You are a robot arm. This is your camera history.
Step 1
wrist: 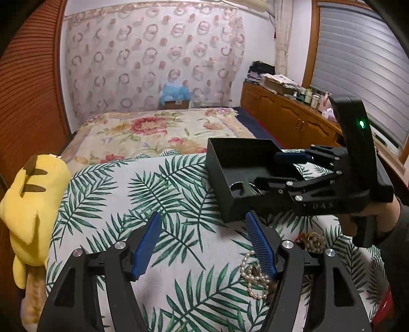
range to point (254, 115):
193 cm
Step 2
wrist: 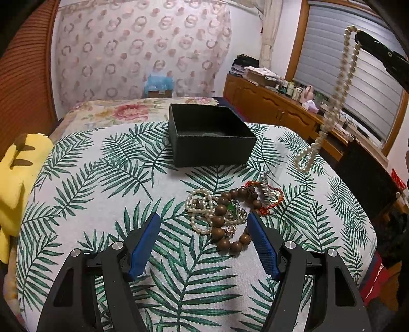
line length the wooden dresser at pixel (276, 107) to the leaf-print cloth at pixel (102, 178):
165 cm
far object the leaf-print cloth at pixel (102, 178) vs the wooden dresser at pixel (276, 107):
the wooden dresser
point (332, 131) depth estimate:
91 cm
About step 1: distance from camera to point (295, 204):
12 cm
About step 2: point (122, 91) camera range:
162 cm
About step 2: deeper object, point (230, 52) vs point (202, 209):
point (230, 52)
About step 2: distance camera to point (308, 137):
114 cm
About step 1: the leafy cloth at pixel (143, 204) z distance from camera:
21 cm
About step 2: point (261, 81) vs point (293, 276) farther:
point (261, 81)
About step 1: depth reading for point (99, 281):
12 cm
